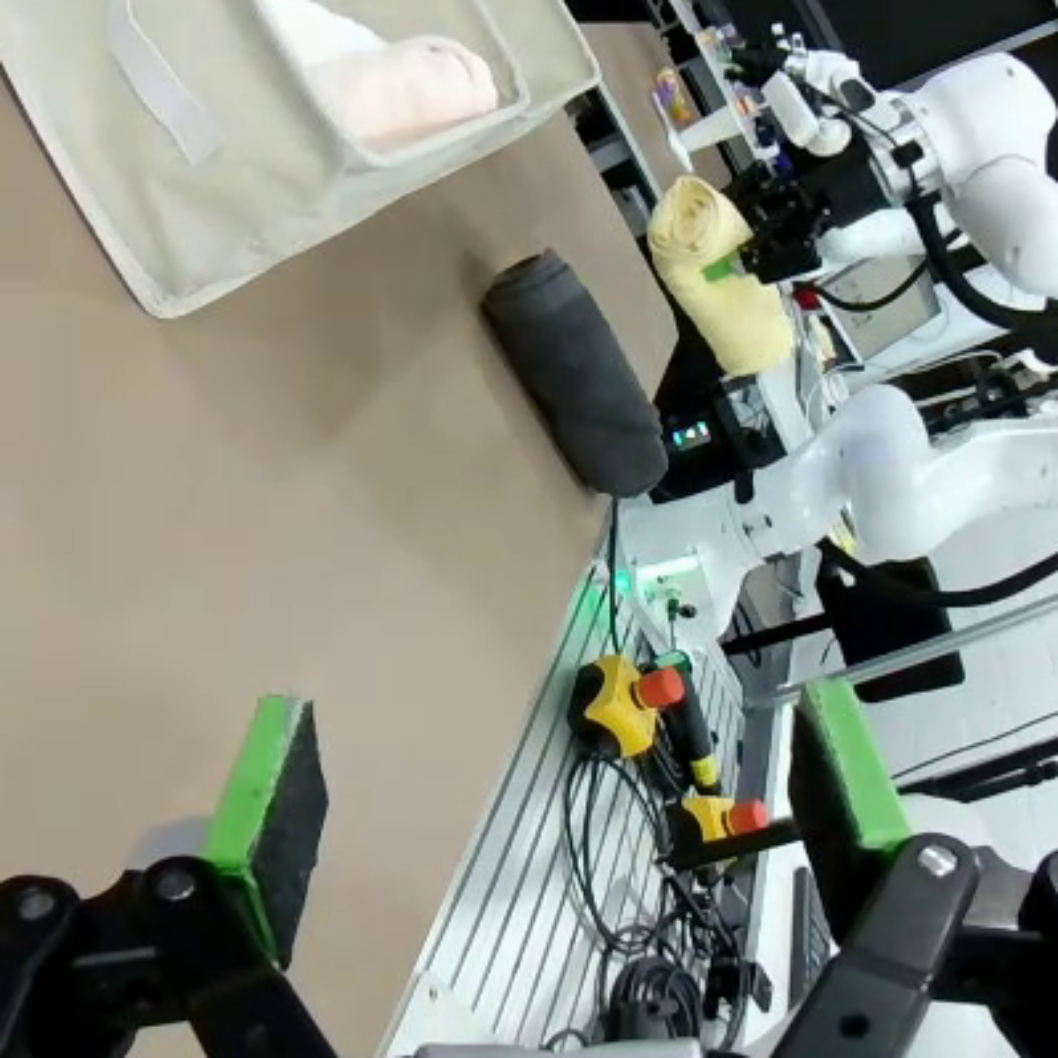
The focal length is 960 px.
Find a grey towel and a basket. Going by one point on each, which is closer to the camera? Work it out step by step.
Grey towel: at (579, 369), depth: about 72.7 cm
Basket: at (152, 72), depth: about 36.3 cm
Depths: 36.3 < 72.7
Closer to the camera: basket
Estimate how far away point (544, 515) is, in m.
0.698
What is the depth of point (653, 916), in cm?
90.1
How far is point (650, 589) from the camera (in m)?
1.134
